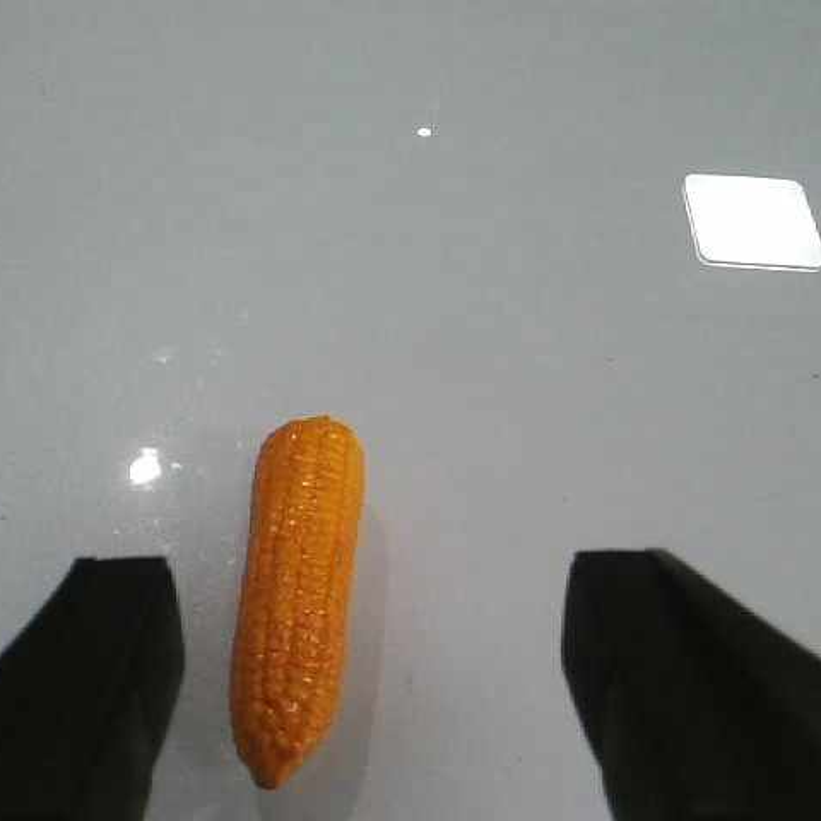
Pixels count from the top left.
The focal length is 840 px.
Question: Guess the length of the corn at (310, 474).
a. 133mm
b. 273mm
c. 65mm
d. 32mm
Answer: a. 133mm

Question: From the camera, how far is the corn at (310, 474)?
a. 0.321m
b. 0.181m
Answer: a. 0.321m

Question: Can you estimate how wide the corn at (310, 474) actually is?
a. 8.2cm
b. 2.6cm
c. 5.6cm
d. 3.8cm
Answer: d. 3.8cm

